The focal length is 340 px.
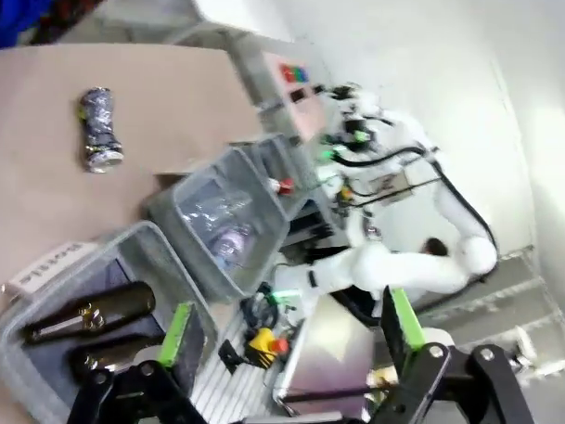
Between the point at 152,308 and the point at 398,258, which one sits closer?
the point at 152,308

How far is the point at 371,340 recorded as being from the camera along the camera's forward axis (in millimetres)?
1401

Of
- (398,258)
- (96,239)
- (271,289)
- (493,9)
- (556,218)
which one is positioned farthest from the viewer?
(556,218)

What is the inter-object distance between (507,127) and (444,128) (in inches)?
29.44

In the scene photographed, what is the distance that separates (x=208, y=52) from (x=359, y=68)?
2706 mm

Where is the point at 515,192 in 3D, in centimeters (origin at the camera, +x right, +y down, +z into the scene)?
(268.6, -22.9, 323.0)

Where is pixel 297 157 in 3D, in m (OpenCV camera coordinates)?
(0.092, -0.338, 2.057)

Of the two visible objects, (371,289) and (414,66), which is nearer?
(371,289)

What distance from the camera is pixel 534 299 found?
287.7 centimetres

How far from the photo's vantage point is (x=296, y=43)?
328.3 cm

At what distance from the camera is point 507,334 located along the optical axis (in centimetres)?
270.5

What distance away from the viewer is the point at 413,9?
284.8 cm

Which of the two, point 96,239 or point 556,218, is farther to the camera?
point 556,218

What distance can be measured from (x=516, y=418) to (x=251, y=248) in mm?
700

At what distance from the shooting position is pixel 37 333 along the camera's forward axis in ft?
0.951

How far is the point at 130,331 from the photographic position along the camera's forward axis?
429 mm

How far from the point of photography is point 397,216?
3.462m

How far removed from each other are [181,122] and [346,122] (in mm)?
462

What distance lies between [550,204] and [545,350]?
4.968 ft

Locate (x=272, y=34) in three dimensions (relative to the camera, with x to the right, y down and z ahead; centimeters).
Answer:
(-6.9, -126.0, 216.8)

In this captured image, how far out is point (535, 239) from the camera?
327.0cm

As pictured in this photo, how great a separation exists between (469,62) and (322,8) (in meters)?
1.647

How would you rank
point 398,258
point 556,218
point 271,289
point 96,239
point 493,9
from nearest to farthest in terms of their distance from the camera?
point 96,239 → point 398,258 → point 271,289 → point 493,9 → point 556,218
